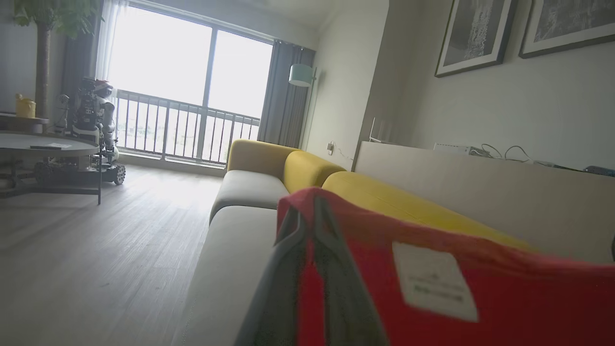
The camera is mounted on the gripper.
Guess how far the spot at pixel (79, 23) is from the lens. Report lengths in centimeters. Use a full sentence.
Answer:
The z-distance from the camera to the spot at pixel (79, 23) is 197cm.
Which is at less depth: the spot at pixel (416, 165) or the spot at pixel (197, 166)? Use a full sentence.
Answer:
In the comparison between the spot at pixel (416, 165) and the spot at pixel (197, 166), the closer to the camera is the spot at pixel (416, 165).
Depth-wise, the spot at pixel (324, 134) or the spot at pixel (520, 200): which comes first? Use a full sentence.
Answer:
Comparing the spot at pixel (324, 134) and the spot at pixel (520, 200), the smaller distance from the camera belongs to the spot at pixel (520, 200).
